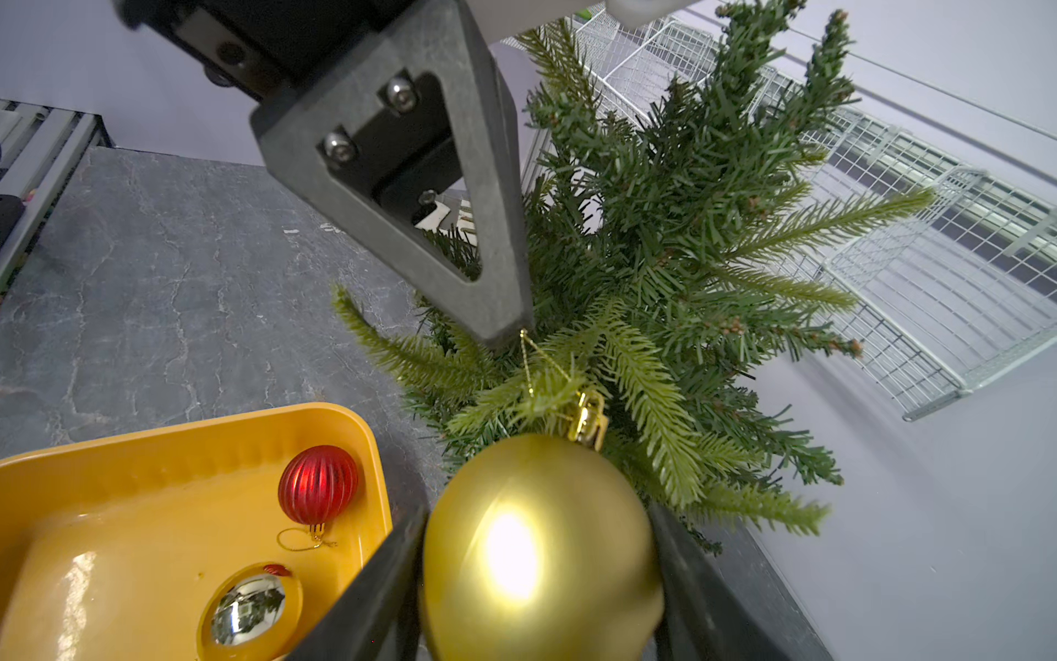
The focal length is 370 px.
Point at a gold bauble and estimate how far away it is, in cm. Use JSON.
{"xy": [540, 515], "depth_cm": 7.0}
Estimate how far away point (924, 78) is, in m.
0.322
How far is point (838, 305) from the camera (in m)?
0.198
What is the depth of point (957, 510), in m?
0.331
